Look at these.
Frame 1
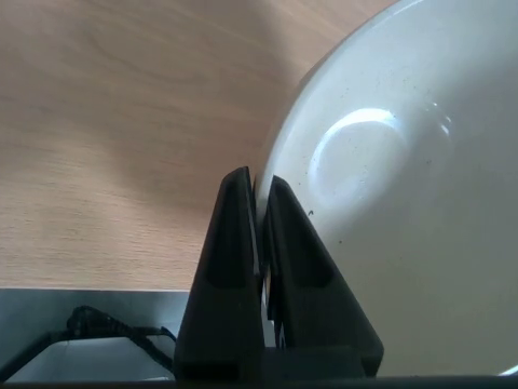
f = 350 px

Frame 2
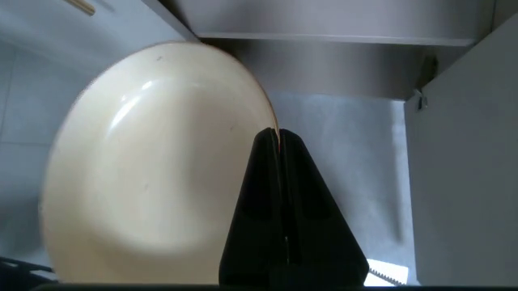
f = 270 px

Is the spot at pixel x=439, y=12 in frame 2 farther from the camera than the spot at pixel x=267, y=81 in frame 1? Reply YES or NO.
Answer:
YES.
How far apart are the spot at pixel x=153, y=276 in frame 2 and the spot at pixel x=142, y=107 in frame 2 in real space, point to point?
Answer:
Approx. 11.0 cm.
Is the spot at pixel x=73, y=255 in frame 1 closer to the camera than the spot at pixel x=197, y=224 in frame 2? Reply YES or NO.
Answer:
YES.
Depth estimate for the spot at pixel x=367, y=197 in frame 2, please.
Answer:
Approx. 74.4 cm.
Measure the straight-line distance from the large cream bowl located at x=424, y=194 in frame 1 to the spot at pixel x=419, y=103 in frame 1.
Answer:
Approx. 4.3 cm.
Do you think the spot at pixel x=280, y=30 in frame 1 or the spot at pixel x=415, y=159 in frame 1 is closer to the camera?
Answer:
The spot at pixel x=415, y=159 in frame 1.
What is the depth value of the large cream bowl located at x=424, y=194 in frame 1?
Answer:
Approx. 17.4 cm.
